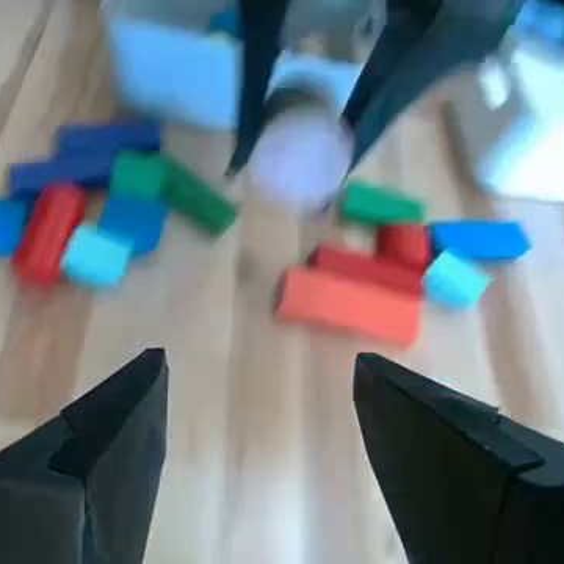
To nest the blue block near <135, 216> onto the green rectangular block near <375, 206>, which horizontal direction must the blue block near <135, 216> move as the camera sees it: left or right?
right
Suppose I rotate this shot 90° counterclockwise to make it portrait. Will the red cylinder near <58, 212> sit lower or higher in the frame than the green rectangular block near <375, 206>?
lower
